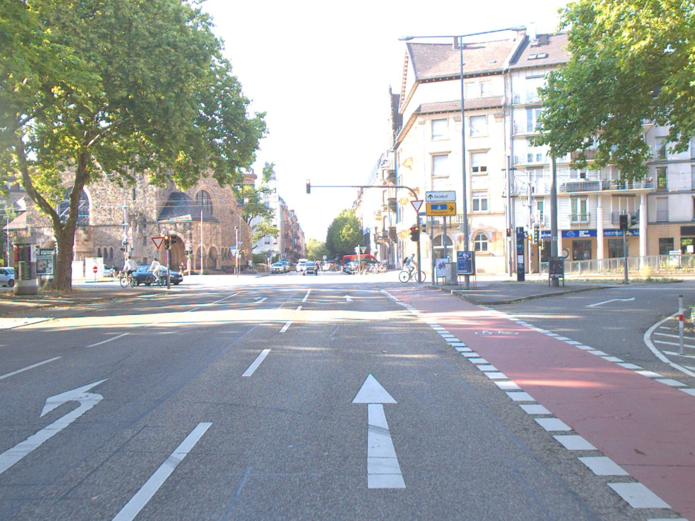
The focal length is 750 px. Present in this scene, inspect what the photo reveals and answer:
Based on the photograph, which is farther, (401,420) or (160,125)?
(160,125)

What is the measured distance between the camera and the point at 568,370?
10.0m

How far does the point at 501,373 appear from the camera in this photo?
9.88 metres

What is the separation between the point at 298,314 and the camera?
20.1m

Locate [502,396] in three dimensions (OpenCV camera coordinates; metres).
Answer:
(1.72, 1.43, 8.27)

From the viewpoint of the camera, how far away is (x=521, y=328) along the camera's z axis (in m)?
15.6

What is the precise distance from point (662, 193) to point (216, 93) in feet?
155

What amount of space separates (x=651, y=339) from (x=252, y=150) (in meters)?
33.3

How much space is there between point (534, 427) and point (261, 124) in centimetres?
3921

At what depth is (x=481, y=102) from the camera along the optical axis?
7275 centimetres

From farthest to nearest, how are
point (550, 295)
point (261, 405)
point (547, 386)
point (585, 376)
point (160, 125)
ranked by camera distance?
1. point (160, 125)
2. point (550, 295)
3. point (585, 376)
4. point (547, 386)
5. point (261, 405)

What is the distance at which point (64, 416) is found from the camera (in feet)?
24.2

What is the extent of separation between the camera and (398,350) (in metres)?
12.3

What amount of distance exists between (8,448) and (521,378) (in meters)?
6.00

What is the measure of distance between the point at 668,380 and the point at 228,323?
11.1 m

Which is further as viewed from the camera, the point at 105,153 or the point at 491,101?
the point at 491,101

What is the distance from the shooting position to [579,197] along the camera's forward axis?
69.7m

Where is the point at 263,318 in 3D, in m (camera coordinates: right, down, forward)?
(-2.14, 1.41, 19.34)

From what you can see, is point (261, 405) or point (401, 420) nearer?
point (401, 420)

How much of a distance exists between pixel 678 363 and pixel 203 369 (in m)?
6.72

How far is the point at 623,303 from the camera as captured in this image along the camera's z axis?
2264cm

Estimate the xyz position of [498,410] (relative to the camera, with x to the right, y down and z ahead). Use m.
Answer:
(1.54, 1.47, 7.63)

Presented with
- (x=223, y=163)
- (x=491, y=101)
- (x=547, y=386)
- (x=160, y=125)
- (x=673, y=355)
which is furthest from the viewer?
(x=491, y=101)
